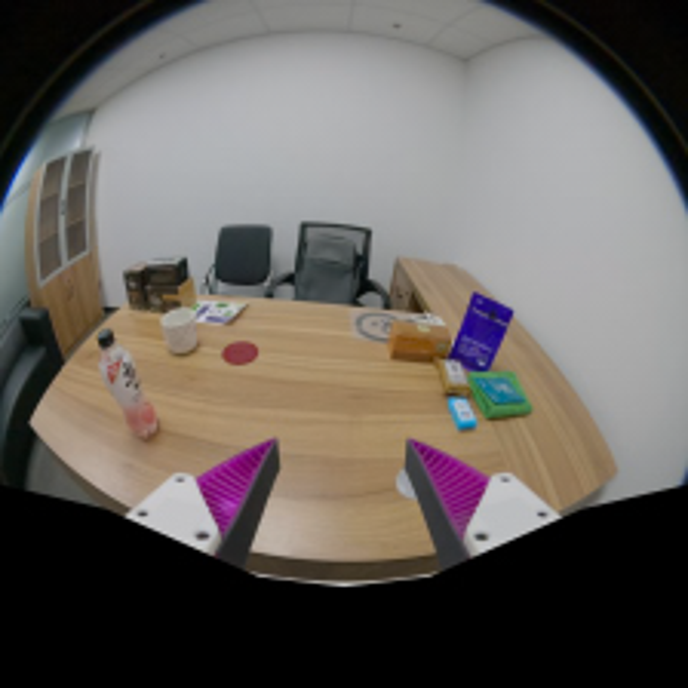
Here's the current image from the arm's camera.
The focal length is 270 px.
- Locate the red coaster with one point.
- (247, 354)
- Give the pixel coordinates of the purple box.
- (483, 333)
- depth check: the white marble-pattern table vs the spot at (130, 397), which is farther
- white marble-pattern table not visible
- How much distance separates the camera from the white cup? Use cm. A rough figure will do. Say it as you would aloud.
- fifty-four centimetres
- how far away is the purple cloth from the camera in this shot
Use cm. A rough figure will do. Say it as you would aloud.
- no purple cloth visible
